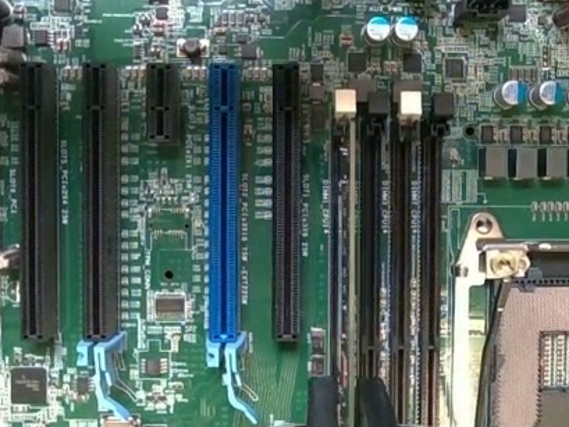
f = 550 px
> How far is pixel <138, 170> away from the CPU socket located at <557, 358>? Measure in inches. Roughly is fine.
Close to 6 in.
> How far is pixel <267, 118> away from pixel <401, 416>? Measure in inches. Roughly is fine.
Close to 4 in.
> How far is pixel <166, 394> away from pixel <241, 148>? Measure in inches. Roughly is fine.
Close to 3 in.
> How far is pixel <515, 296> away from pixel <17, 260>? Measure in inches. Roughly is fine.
Close to 7 in.
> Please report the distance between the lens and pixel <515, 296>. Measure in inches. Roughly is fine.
The depth is 7 in.
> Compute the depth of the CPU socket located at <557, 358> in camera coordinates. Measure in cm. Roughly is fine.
That's 19 cm.
